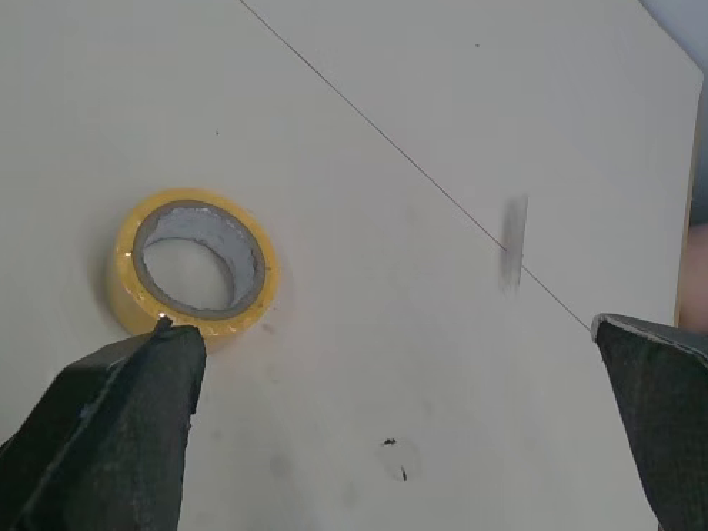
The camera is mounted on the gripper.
Input: Farther one, the tape roll at [193, 264] or pixel [139, 383]?
Output: The tape roll at [193, 264]
Input: For this image, determine the depth of pixel [296, 373]. Report lengths in cm. Round it. Write numbers in words.
Output: Seventeen centimetres
Input: Let me know the depth of pixel [30, 220]. Report lengths in cm. Round it. Write numbers in words.
Output: Fifteen centimetres
Input: Tell me whether pixel [688, 433] is closer to the camera than pixel [169, 269].
Output: Yes
Input: For this photo, is pixel [350, 149] or pixel [434, 483] closer to the camera?
Output: Pixel [434, 483]
Input: How much is the distance from the tape roll at [193, 264] to pixel [30, 220] (cm)? Round it. Write numbers in words.
Output: Four centimetres
